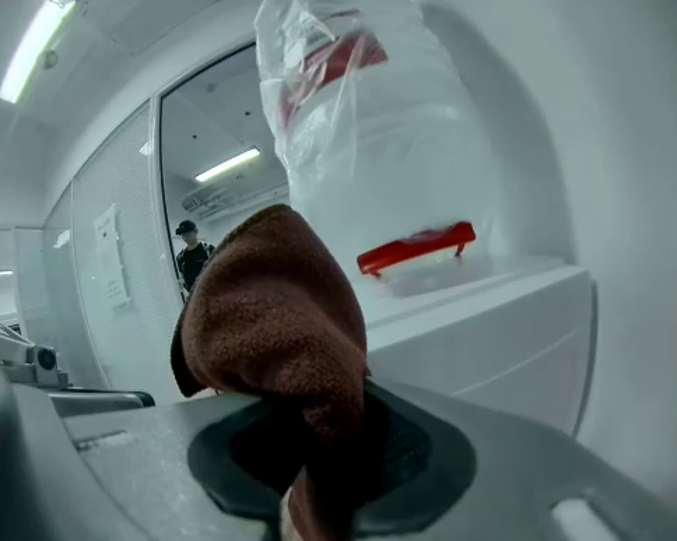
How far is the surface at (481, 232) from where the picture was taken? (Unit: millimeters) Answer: 176 millimeters
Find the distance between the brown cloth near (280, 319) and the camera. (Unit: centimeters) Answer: 7.6 centimeters
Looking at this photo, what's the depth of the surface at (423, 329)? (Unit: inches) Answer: 5.3 inches
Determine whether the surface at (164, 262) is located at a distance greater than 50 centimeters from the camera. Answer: yep
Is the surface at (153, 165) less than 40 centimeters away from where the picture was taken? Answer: nope
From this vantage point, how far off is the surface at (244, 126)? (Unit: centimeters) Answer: 287.4 centimeters
